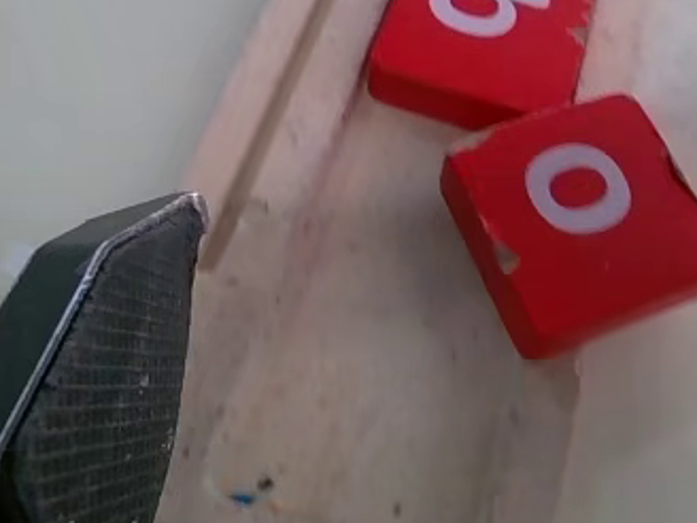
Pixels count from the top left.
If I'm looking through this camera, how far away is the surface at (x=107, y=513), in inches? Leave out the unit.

2.9

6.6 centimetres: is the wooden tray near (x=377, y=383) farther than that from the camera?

Yes

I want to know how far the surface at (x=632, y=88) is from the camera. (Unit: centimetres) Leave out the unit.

13.3

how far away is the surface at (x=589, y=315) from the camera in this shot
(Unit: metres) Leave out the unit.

0.103

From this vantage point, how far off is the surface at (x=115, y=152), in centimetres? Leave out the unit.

12.6

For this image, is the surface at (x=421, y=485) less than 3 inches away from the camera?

No

